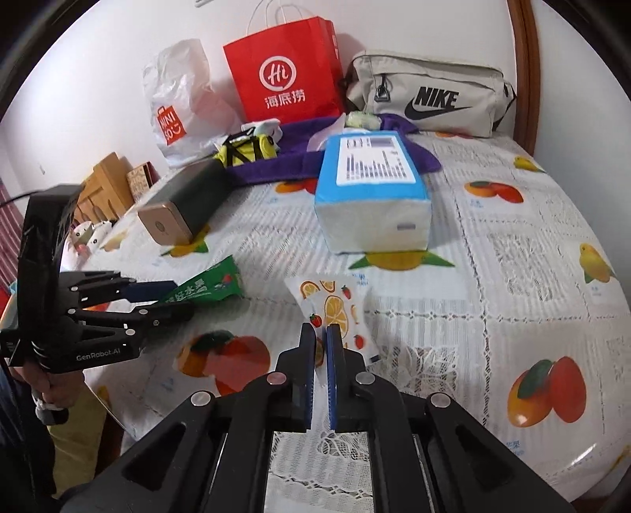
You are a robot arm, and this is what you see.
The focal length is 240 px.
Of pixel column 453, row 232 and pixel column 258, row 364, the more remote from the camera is pixel column 453, row 232.
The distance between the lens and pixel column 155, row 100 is 14.7 in.
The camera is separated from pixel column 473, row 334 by 5.4 in.
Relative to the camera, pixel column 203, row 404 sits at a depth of 2.4 in.
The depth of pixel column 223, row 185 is 12.5 in.
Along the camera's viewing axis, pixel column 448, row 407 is 2.3 in out.
